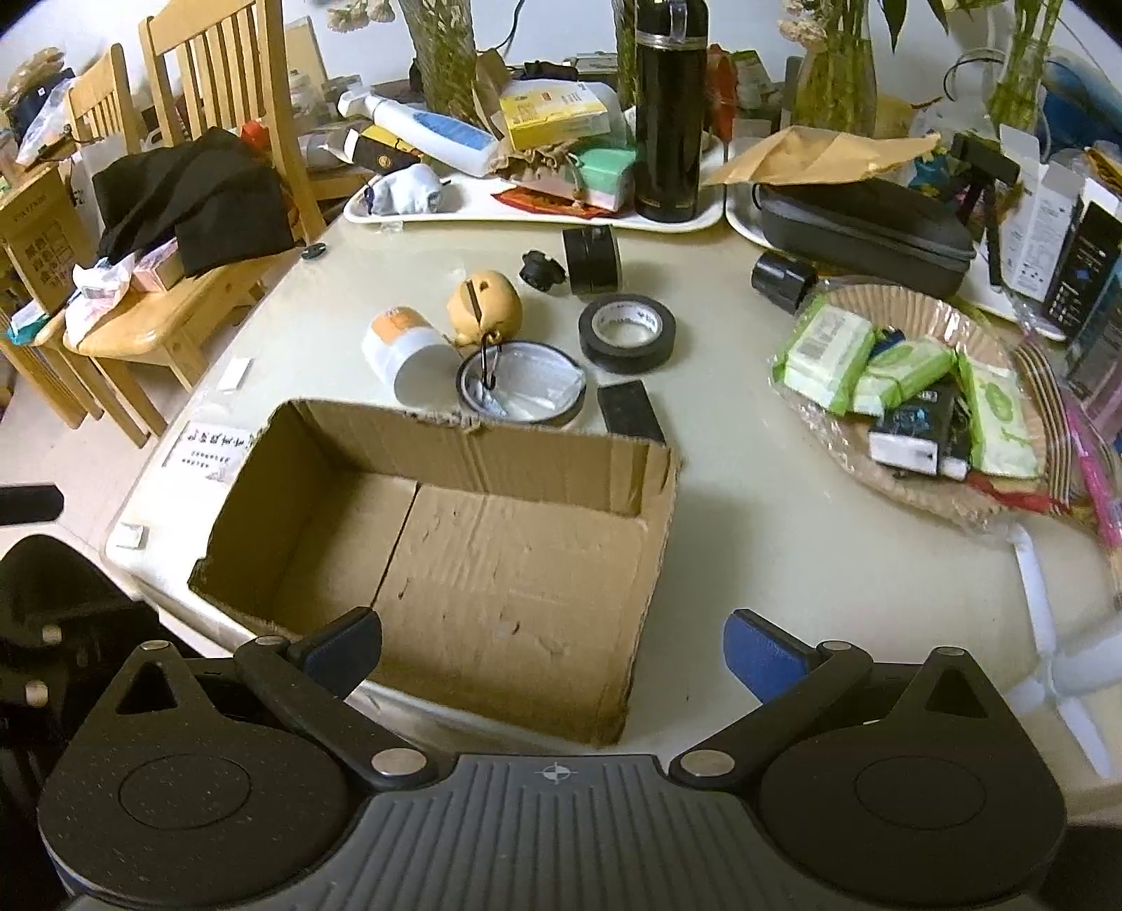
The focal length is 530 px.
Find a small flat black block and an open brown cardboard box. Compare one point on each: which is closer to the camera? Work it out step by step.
Small flat black block: pixel (630, 413), depth ≈ 33.4 cm
Open brown cardboard box: pixel (484, 554), depth ≈ 30.2 cm
Compare the depths: 30.2 < 33.4
Closer to the camera: open brown cardboard box
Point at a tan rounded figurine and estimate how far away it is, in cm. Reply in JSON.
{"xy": [486, 309], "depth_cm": 36.6}
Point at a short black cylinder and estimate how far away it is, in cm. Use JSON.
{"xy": [593, 258], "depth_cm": 37.8}
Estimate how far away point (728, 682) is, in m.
0.256
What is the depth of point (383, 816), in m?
0.044
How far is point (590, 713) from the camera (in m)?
0.250
